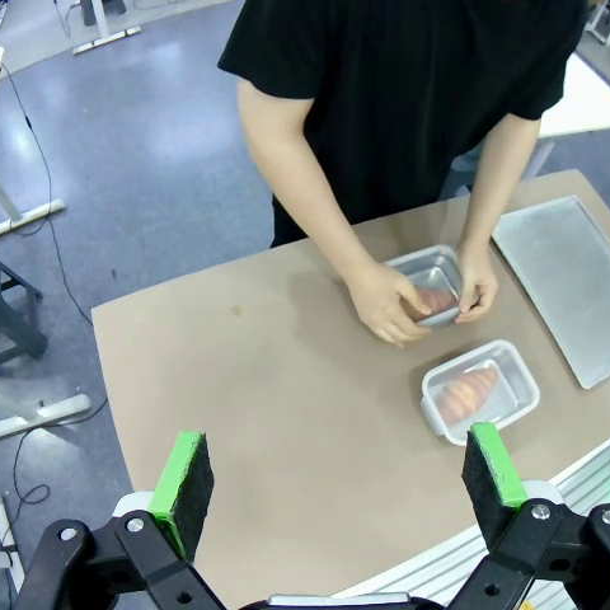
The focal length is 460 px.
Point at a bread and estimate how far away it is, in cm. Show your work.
Location: (463, 397)
Opposite edges: (459, 376), (479, 410)
Span in pixels = sqrt((479 - 459)**2 + (410 - 376)**2) = 39 px
Physical span ~ 6.8 cm
Depth = focal length * physical span / span in pixels = 460 * 6.8 / 39 = 80.2 cm
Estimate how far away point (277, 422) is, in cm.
72.2
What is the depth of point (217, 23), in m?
2.699
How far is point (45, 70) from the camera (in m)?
2.388
